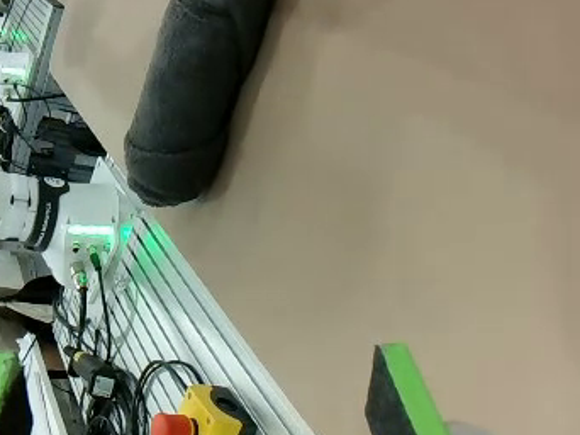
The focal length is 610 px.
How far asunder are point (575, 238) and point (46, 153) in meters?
2.247

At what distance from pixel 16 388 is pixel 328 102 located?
1.066ft

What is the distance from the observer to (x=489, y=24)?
313 millimetres

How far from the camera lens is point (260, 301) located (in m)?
0.443

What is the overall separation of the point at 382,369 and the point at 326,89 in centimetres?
30.6

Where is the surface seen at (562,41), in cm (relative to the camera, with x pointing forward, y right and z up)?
(27.6, 13.6, 8.4)

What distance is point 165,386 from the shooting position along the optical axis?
0.823 metres

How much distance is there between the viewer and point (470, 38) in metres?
0.323

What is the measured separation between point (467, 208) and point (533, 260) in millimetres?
49

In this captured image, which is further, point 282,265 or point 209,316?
point 209,316

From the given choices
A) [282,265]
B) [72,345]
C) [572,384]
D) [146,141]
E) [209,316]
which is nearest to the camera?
[572,384]

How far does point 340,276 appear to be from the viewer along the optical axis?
0.383m

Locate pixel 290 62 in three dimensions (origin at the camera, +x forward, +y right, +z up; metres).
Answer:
(0.456, 0.002, 0.117)

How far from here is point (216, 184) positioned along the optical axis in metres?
0.516

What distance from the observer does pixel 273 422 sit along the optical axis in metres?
0.632

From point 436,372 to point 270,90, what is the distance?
25.7 cm

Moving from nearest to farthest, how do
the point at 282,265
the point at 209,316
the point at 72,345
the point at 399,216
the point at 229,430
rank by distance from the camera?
the point at 399,216, the point at 282,265, the point at 229,430, the point at 209,316, the point at 72,345

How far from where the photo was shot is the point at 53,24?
182.3 centimetres

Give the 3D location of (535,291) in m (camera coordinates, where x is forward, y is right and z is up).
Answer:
(0.274, 0.116, -0.034)

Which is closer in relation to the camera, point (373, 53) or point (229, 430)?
point (373, 53)

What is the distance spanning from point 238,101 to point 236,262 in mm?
135

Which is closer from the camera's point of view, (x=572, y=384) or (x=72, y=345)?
(x=572, y=384)

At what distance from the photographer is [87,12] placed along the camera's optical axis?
91.2 centimetres
